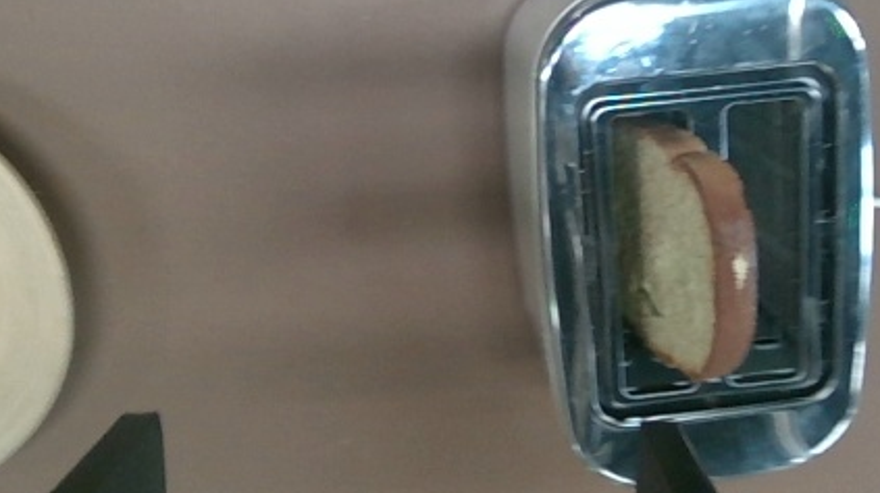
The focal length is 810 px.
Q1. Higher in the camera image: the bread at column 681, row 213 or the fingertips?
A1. the bread at column 681, row 213

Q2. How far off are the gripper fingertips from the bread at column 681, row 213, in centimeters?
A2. 20.6 cm

